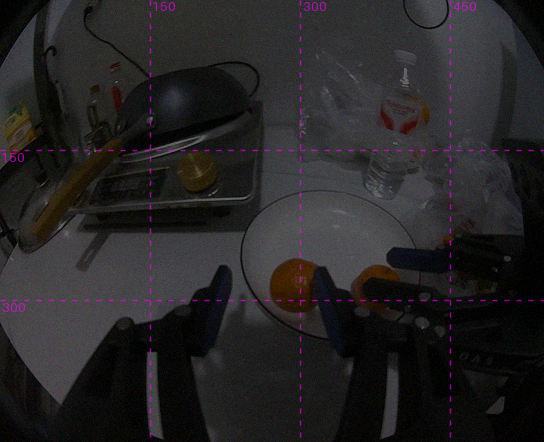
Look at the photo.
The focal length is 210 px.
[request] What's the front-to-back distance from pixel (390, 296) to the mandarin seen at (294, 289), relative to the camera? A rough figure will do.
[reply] 31 mm.
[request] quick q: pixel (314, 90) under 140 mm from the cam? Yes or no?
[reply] No.
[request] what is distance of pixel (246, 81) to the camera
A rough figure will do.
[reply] 481 mm.
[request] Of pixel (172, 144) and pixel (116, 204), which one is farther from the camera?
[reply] Pixel (172, 144).
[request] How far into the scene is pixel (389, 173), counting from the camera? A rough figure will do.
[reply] 264 mm.
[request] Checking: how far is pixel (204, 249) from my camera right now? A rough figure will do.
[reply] 232 mm.
